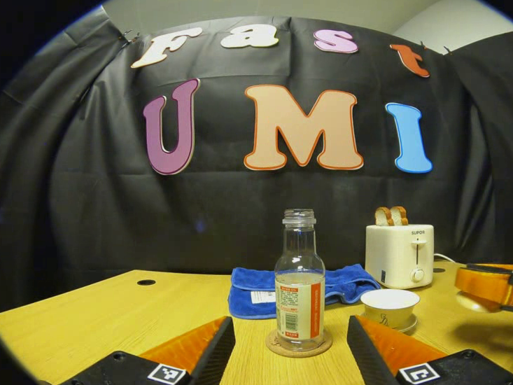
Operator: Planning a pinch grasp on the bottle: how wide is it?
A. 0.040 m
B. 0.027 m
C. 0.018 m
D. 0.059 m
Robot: D
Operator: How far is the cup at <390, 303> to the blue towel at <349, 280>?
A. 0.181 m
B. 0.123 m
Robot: A
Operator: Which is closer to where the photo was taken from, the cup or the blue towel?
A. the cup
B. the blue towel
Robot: A
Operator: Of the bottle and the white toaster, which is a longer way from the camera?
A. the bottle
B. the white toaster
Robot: B
